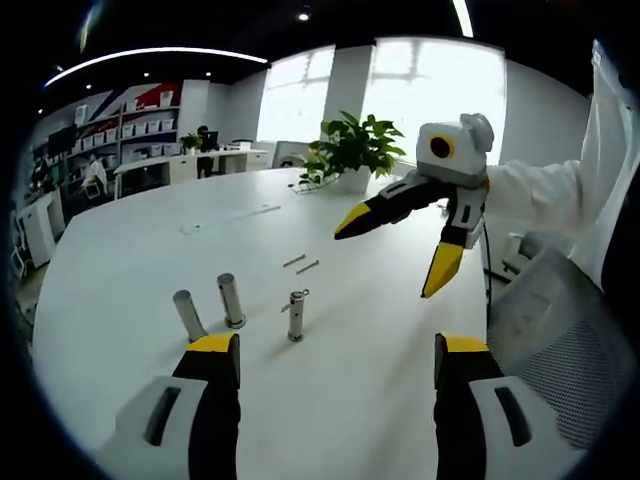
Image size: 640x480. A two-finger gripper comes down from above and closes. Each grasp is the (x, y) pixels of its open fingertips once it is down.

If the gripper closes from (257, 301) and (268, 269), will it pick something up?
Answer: No

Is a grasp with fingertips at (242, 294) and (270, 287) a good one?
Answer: No

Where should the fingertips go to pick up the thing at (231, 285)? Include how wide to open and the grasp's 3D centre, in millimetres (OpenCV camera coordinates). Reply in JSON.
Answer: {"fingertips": [[215, 299], [245, 301]], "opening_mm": 36, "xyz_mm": [-113, 62, 205]}

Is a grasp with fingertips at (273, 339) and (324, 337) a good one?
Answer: No

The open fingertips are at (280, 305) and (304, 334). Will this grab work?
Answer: Yes

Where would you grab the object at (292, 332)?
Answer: [[279, 316], [312, 318]]

